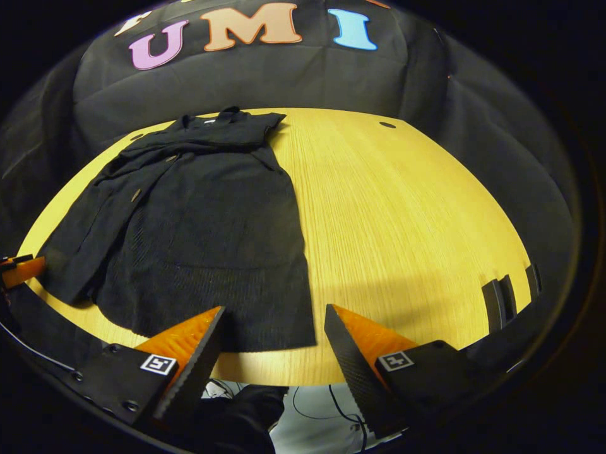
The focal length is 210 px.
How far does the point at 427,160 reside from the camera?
0.379 meters

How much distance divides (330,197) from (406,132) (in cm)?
51.7

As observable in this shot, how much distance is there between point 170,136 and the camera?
30.5 centimetres

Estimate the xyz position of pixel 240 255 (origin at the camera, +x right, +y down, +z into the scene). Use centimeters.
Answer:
(-5.2, 2.6, 16.6)

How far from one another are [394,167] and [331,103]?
1.741 feet

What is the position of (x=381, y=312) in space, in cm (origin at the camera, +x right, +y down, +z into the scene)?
(6.4, 7.2, 14.2)

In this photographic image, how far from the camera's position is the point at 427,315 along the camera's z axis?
0.460ft

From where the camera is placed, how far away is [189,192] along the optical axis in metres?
0.216

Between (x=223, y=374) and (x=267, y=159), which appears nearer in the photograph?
(x=223, y=374)

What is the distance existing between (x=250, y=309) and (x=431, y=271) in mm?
171

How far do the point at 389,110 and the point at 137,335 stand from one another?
3.178ft

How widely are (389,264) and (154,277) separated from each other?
20.6 centimetres

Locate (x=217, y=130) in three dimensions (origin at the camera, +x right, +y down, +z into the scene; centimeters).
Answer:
(-14.6, -20.7, 32.2)

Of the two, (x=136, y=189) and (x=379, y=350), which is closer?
(x=379, y=350)

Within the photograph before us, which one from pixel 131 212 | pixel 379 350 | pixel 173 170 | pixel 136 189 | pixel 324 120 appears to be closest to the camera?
pixel 379 350

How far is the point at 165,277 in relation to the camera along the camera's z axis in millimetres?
138

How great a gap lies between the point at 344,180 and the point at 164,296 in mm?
254

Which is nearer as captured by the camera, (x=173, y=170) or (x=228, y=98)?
(x=173, y=170)

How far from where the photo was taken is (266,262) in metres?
0.164

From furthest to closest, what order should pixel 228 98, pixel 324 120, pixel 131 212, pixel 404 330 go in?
pixel 228 98 > pixel 324 120 > pixel 131 212 > pixel 404 330

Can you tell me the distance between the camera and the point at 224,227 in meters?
0.185

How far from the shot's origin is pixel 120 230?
0.155 m

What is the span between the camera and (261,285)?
0.491ft
